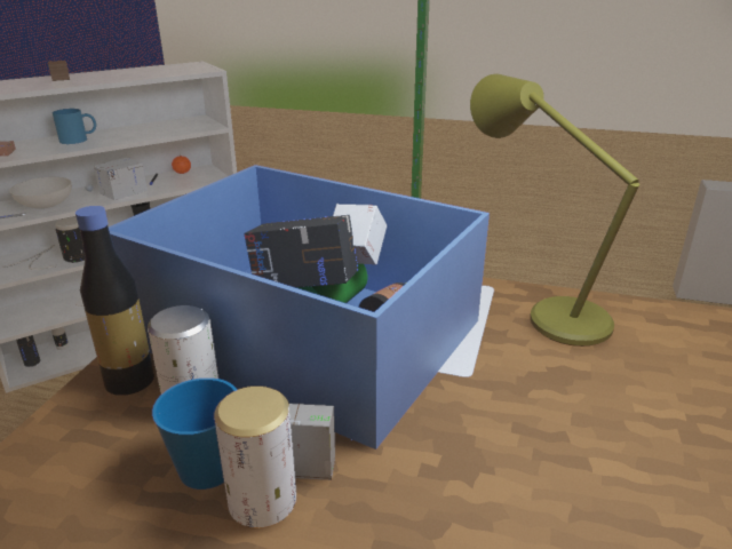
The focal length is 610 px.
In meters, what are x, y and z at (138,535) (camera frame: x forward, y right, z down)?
(0.570, -0.212, 0.244)

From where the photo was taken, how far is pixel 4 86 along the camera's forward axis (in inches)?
70.41

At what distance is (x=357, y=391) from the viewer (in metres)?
0.64

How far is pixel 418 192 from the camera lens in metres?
2.86

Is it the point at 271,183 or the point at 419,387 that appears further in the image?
the point at 271,183

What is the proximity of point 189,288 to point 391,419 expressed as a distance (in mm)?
280

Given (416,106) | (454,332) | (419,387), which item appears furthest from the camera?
(416,106)

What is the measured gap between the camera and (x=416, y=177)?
2830 millimetres

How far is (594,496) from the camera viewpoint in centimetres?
60.9

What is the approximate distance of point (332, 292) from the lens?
79.7 centimetres

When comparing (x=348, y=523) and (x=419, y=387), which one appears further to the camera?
(x=419, y=387)

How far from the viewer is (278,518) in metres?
0.57

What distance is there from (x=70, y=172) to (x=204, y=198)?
4.661 feet

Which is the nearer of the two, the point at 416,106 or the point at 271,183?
the point at 271,183

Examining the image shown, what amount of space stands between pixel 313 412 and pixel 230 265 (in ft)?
1.45

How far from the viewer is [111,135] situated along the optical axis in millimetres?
2004

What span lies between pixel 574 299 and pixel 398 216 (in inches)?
11.53

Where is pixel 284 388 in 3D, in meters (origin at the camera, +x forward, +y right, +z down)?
(0.704, -0.094, 0.131)

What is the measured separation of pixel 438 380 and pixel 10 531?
1.581 ft

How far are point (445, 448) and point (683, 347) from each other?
39.6 centimetres

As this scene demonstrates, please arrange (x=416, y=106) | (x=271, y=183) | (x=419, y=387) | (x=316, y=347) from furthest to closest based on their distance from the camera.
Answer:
(x=416, y=106)
(x=271, y=183)
(x=419, y=387)
(x=316, y=347)

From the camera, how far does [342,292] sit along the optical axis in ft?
2.67

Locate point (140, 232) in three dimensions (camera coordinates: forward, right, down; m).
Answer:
(0.812, -0.301, -0.056)
